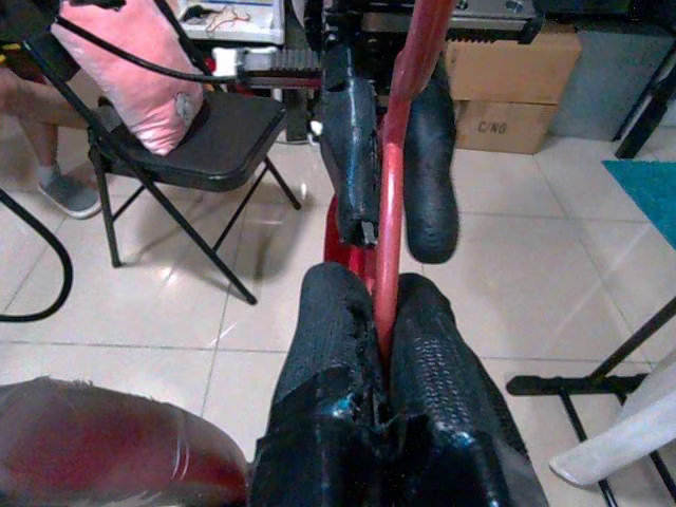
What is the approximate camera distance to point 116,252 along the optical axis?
3.737 ft

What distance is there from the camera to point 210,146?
927mm

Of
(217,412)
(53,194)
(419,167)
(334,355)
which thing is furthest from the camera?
(53,194)

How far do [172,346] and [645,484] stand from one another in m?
1.07

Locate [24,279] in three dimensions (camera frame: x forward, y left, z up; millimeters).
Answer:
(1144, 854, -77)

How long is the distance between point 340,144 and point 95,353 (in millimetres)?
1079

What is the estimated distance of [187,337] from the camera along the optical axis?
103.0 cm

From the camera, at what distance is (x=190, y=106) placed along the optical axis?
36.02 inches

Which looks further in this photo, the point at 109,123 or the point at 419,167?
the point at 109,123

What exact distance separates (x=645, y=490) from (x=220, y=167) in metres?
1.09

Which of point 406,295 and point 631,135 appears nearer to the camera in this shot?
point 406,295

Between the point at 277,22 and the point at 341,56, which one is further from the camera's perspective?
the point at 277,22

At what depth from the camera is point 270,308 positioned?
1.08 meters

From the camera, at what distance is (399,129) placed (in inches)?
3.75

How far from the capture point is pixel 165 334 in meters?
1.03

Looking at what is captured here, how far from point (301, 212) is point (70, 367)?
2.401ft

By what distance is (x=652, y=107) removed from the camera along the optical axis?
1.43 m

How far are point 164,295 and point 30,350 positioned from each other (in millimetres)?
320

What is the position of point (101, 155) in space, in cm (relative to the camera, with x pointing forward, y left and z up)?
(87.3, 49.2, 19.8)

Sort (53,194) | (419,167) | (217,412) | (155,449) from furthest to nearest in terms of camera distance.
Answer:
1. (53,194)
2. (217,412)
3. (155,449)
4. (419,167)

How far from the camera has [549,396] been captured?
3.137 feet

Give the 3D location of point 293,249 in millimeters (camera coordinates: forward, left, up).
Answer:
(1223, 130, 3)

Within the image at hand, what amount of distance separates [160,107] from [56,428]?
0.73m
